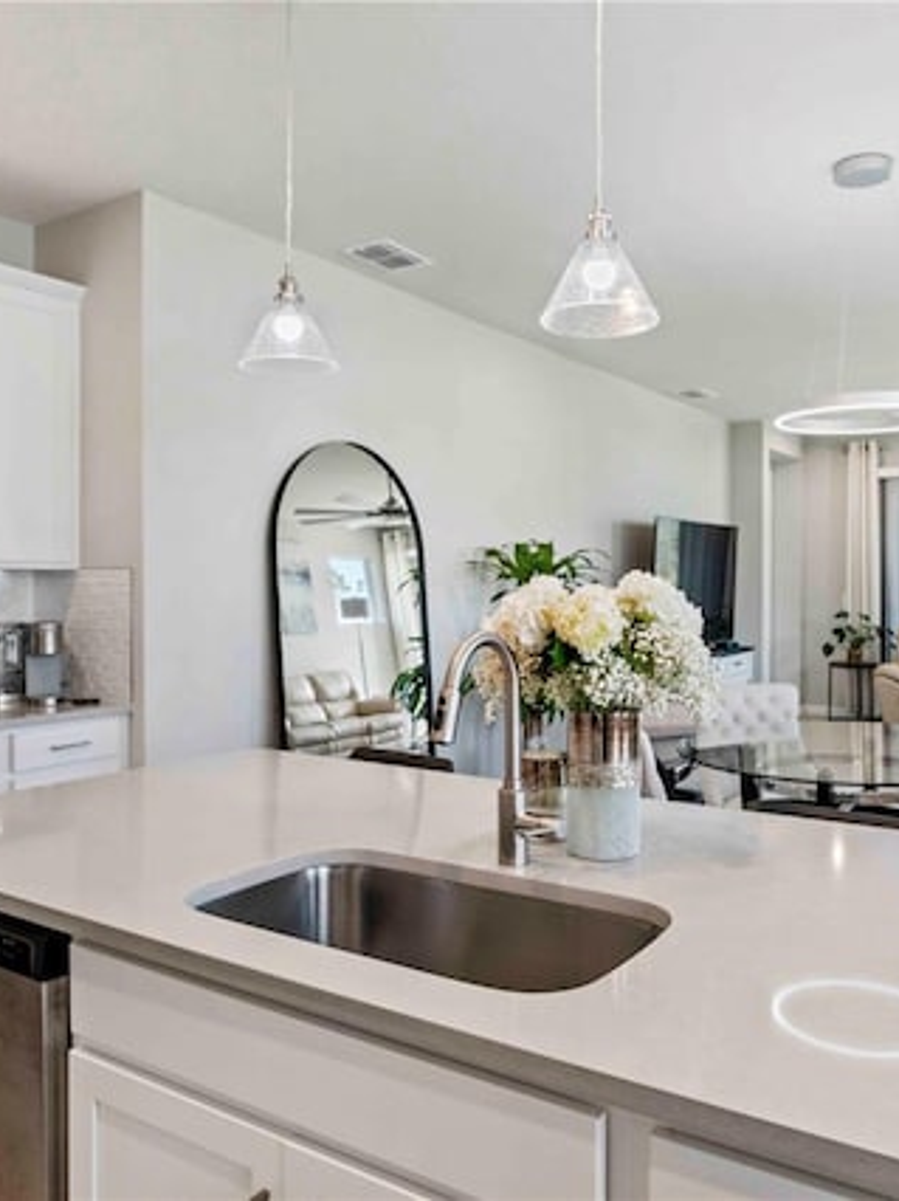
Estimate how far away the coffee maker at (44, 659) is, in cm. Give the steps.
Endpoints: (45, 620), (45, 708)
Real size ≈ 33.5 cm
Size in pixels = 708 - 620 = 88 px
Focal length ≈ 990 px
Depth = focal length * real size / size in pixels = 990 * 33.5 / 88 = 376.9 cm
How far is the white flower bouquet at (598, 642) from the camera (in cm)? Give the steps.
Endpoints: (480, 631), (703, 633)
Real size ≈ 35.7 cm
Size in pixels = sqrt((703 - 480)^2 + (633 - 631)^2) = 223 px
Depth = focal length * real size / size in pixels = 990 * 35.7 / 223 = 158.5 cm
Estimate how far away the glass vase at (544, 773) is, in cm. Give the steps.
Endpoints: (545, 712), (541, 825)
Real size ≈ 19.7 cm
Size in pixels = sqrt((545 - 541)^2 + (825 - 712)^2) = 113 px
Depth = focal length * real size / size in pixels = 990 * 19.7 / 113 = 172.6 cm
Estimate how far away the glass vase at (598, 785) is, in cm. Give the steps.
Endpoints: (603, 710), (603, 862)
Real size ≈ 24.8 cm
Size in pixels = 862 - 710 = 152 px
Depth = focal length * real size / size in pixels = 990 * 24.8 / 152 = 161.5 cm
